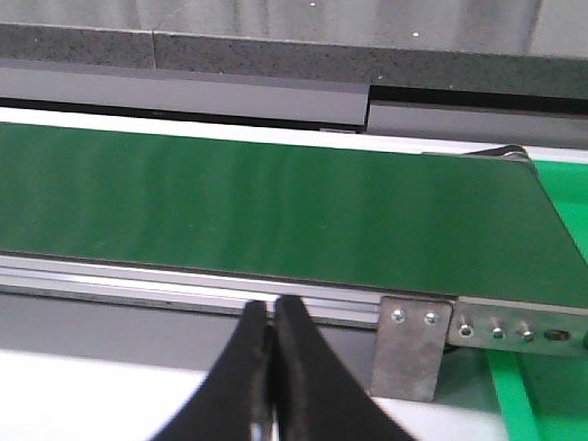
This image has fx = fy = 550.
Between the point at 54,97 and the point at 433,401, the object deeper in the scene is the point at 54,97.
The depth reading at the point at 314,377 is 3.3 in.
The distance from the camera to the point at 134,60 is 22.0 in.
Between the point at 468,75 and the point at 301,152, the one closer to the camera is the point at 301,152.
